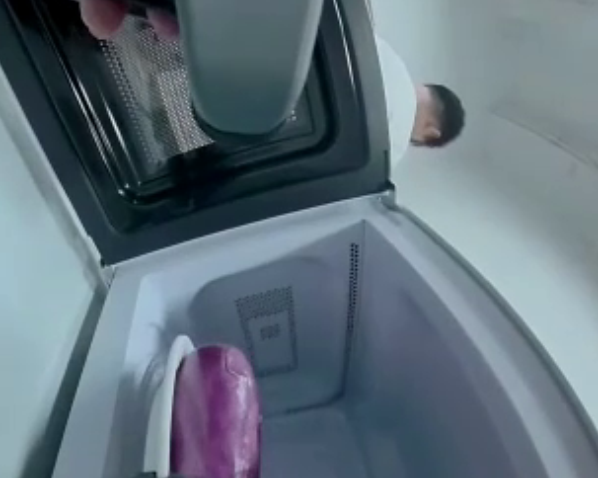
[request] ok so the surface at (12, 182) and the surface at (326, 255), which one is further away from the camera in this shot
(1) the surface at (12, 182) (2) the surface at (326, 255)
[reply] 2
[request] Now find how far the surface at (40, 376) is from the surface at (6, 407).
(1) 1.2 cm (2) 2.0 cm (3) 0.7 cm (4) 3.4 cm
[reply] 4
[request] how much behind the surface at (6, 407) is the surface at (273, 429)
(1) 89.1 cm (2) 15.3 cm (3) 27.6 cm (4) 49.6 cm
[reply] 3
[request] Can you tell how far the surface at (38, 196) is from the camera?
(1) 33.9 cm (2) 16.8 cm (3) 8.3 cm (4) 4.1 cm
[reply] 2
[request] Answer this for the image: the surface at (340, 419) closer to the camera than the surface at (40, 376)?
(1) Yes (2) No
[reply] 2
